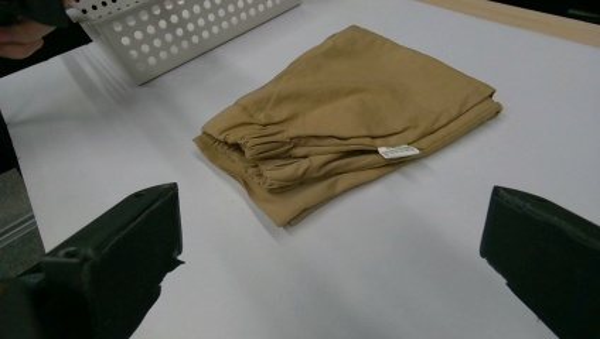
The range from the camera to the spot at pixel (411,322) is 6.8 inches.
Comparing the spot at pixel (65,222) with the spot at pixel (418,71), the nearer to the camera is the spot at pixel (65,222).
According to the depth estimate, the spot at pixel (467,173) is 9.1 inches from the camera.
